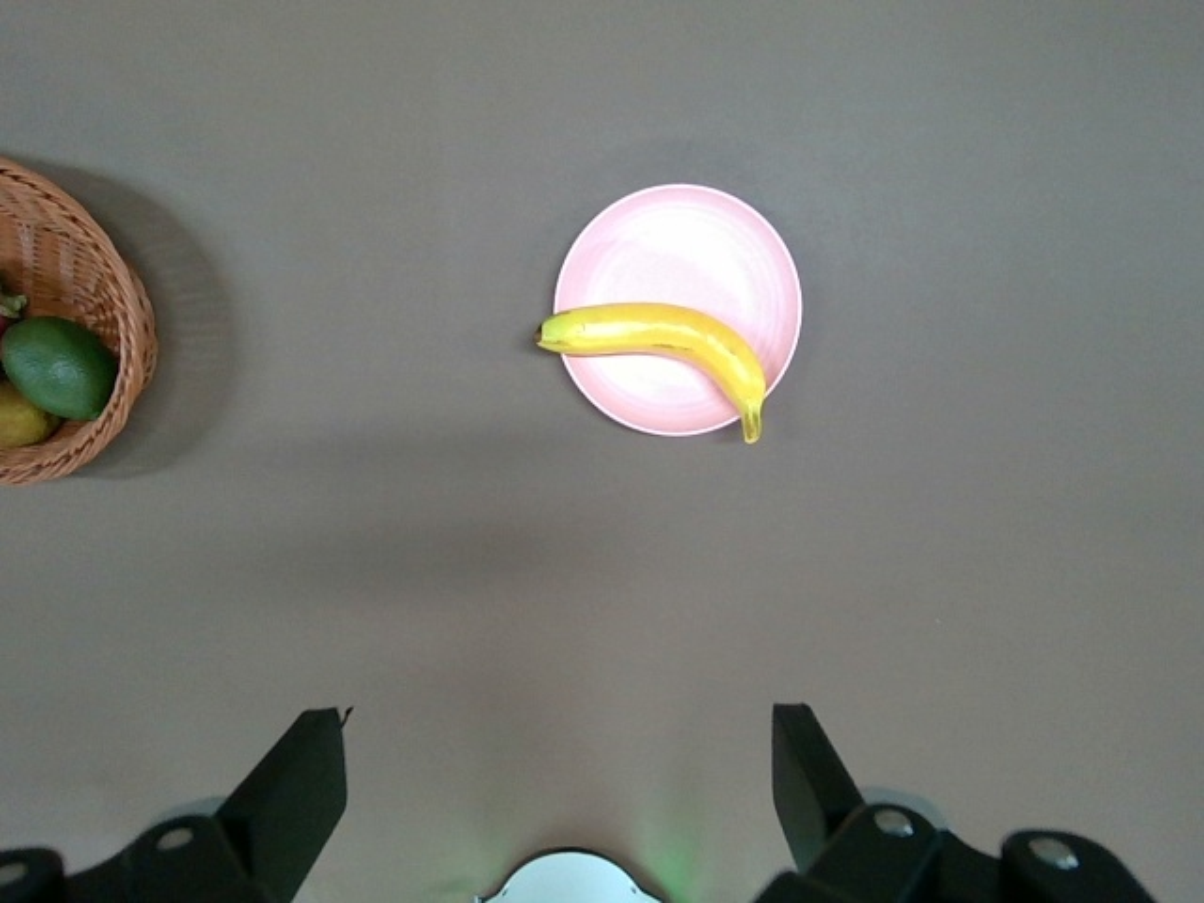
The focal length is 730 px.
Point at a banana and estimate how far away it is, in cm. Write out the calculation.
Position in the image: (633, 328)
Edges: (576, 308), (764, 395)
Size in pixels = √((764 − 576)² + (395 − 308)²) = 207 px
True size ≈ 16.2 cm
Distance from the camera = focal length × true size ÷ size in pixels = 730 × 16.2 ÷ 207 = 57.1 cm
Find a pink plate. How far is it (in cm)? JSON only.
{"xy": [691, 245], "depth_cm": 58.7}
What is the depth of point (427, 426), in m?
0.62
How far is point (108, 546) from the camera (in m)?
0.64
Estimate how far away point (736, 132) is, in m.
0.58
